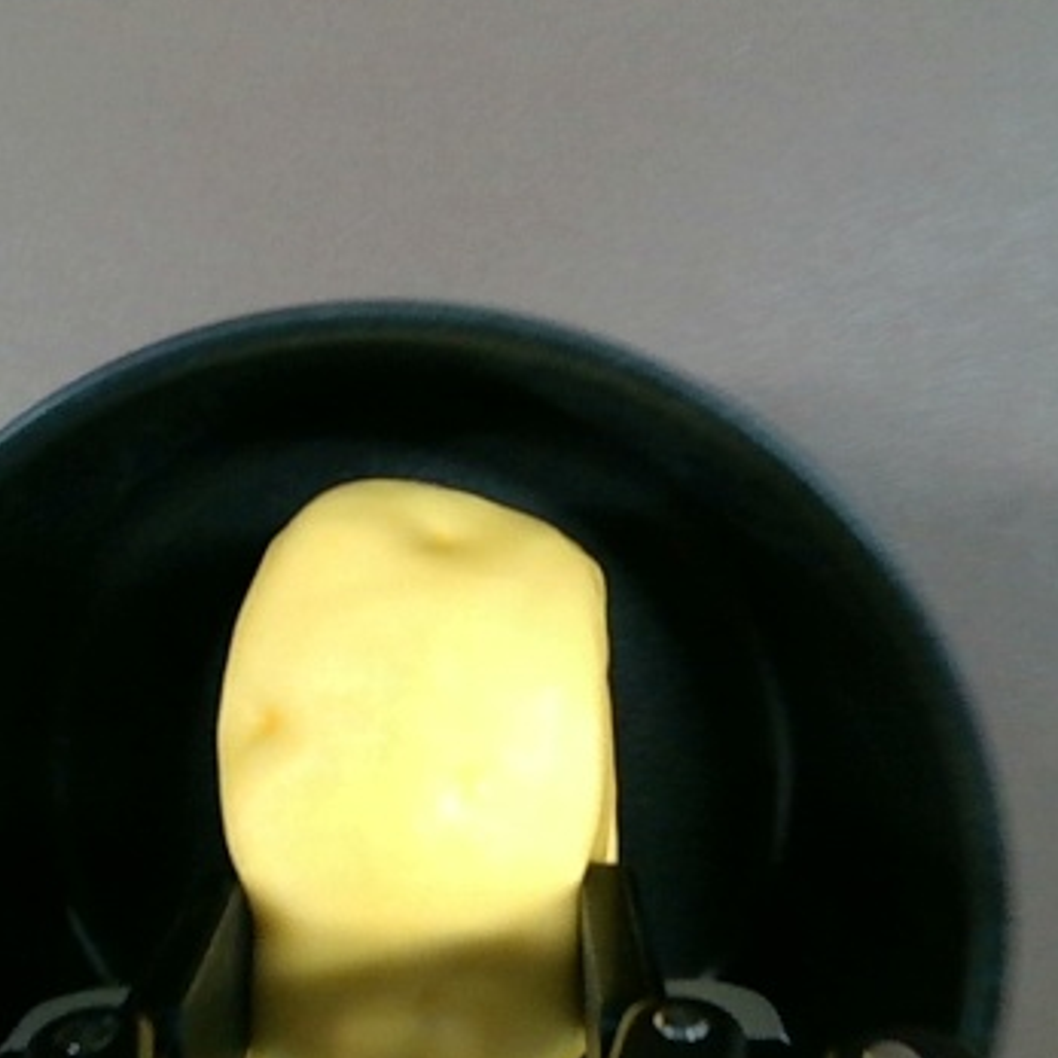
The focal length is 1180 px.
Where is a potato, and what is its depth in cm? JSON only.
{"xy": [413, 696], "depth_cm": 15.1}
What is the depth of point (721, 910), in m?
0.23
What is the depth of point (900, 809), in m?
0.18
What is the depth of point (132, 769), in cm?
22.5
